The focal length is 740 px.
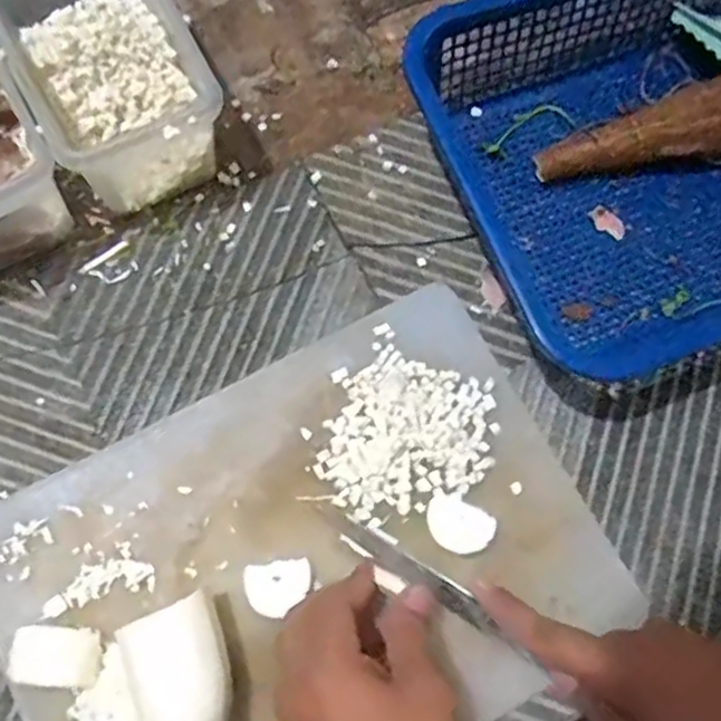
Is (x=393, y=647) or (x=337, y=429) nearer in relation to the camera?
(x=393, y=647)

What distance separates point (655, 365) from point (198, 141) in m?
0.34

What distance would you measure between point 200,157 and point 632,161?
0.29m

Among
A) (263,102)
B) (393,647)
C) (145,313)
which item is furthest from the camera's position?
(263,102)

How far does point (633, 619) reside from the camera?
1.439 feet

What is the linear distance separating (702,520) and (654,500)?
32 millimetres

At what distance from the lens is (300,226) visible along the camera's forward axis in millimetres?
514

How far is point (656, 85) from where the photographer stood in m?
0.55

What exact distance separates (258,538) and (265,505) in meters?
0.02

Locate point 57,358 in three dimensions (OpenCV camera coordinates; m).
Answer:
(-0.196, -0.001, 0.477)

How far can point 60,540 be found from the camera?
17.32 inches

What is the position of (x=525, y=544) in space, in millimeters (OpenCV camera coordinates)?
(100, 112, 451)

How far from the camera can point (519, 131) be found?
1.759 feet

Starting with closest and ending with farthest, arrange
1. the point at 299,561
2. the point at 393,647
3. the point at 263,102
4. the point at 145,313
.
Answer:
the point at 393,647, the point at 299,561, the point at 145,313, the point at 263,102

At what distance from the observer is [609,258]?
1.683 feet

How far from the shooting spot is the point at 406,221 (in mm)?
519

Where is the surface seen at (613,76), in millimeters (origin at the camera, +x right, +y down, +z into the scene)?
(188, -211, 549)

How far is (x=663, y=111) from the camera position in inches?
19.65

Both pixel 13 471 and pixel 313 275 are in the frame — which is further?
pixel 313 275

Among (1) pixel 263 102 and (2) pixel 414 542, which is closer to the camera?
(2) pixel 414 542

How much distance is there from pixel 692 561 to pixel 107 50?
1.615 feet

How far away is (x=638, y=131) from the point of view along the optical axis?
497 mm

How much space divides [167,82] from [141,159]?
0.05 meters
